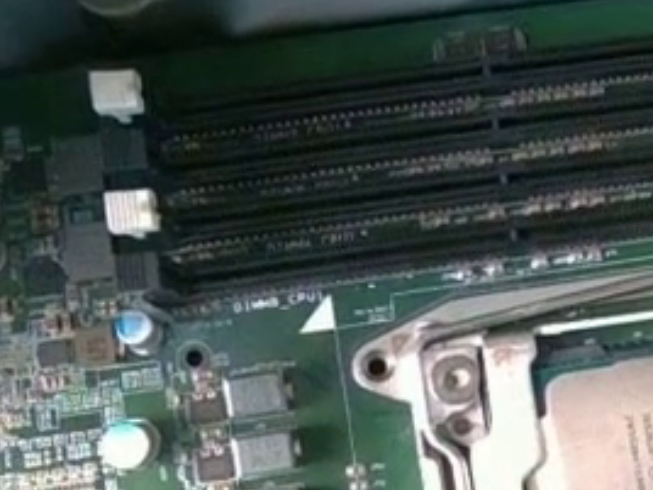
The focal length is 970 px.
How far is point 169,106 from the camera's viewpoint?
0.597 ft

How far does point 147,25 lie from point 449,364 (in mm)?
80

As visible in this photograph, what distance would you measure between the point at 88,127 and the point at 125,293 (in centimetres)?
3.8

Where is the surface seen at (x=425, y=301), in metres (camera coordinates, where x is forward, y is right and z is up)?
(0.174, 0.018, -0.010)

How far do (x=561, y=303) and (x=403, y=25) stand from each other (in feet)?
0.196

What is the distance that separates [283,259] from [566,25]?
69 mm

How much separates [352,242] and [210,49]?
44 mm

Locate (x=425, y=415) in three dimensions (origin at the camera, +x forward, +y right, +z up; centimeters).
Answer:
(16.4, 1.7, -3.0)

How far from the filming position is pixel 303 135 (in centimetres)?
18.0

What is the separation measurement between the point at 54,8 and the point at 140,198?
0.122 ft

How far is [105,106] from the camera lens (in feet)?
0.543

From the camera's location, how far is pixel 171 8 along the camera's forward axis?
177 mm

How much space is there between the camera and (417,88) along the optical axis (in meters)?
0.180

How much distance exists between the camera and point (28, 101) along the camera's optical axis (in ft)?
0.614

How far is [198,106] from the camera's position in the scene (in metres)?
0.182

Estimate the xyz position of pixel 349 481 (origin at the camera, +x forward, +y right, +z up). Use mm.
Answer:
(169, 4, -42)

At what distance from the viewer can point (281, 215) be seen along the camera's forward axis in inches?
6.98

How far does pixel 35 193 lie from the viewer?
183 mm
